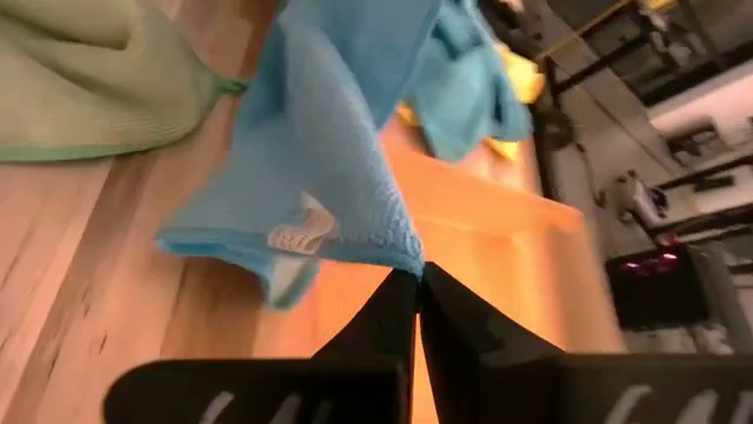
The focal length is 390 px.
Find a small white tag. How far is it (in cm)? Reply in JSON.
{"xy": [299, 239], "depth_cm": 12.4}
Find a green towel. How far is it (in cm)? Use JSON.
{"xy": [111, 90], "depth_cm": 19.4}
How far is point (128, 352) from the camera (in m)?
0.17
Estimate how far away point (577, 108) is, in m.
3.38
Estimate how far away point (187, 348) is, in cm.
18.2
